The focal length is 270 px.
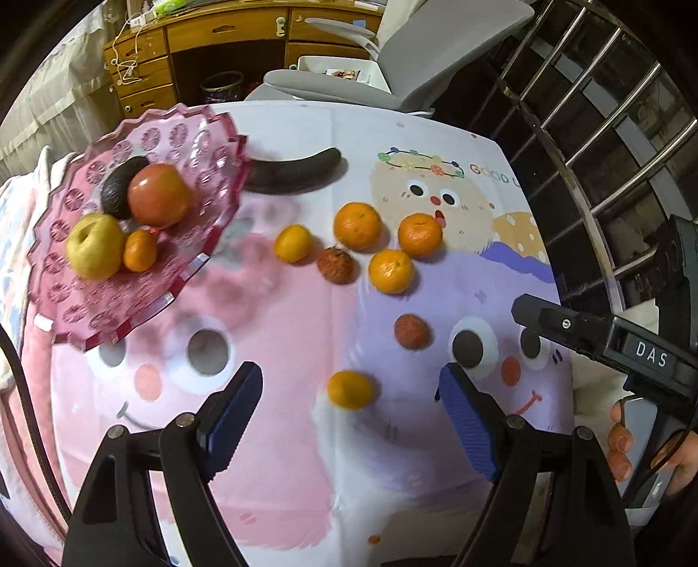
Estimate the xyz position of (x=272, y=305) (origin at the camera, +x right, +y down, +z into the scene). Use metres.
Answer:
(-0.067, 0.008, 0.231)

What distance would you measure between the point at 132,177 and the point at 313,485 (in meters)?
0.34

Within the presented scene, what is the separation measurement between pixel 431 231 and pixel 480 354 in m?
0.14

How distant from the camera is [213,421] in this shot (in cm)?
7.3

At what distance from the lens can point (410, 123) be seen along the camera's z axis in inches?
14.10

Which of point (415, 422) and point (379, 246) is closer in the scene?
point (415, 422)

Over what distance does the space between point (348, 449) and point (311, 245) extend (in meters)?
0.18

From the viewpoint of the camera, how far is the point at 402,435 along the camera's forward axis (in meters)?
0.21

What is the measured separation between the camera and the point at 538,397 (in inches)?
9.84

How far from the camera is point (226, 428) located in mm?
76

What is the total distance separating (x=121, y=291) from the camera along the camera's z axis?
191mm

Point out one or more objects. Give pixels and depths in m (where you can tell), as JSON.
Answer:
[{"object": "tomato", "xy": [159, 195], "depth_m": 0.184}, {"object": "bowl", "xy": [109, 305]}]

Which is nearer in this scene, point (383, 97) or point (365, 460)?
point (365, 460)

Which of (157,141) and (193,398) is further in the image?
(157,141)

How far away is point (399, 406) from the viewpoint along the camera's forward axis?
0.22m

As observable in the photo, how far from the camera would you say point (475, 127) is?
0.63m

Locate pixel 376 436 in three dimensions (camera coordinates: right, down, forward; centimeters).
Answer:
(2.5, 12.2, 21.1)

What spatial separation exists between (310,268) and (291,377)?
3.95 inches
